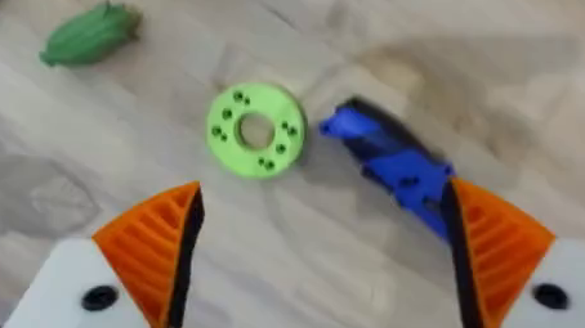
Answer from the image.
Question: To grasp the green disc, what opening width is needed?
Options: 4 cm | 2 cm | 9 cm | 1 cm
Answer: 9 cm

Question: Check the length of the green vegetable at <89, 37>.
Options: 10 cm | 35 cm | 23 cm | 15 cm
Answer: 10 cm

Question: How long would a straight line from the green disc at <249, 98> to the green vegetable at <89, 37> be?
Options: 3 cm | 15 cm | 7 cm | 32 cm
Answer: 15 cm

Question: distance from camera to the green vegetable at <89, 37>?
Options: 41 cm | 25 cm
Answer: 41 cm

